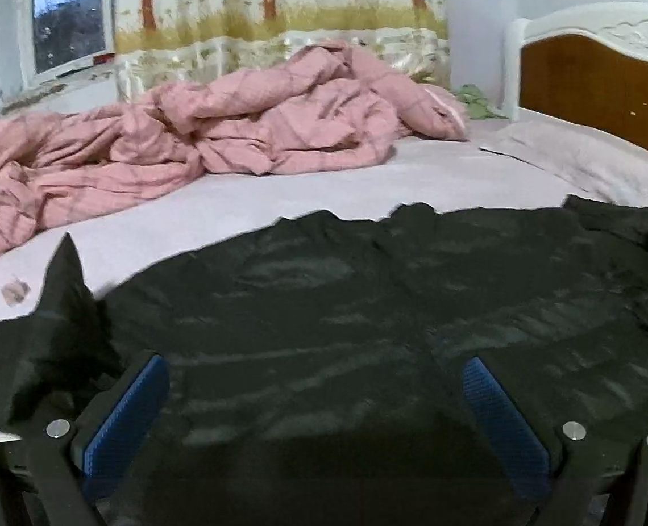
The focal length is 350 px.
Comparing the surface at (x=518, y=200) and the surface at (x=372, y=261), the more distant object is the surface at (x=518, y=200).
Comparing the surface at (x=423, y=107) and the surface at (x=160, y=269), the more distant object is the surface at (x=423, y=107).
Comparing the surface at (x=444, y=434) and the surface at (x=128, y=175), the more distant object is the surface at (x=128, y=175).
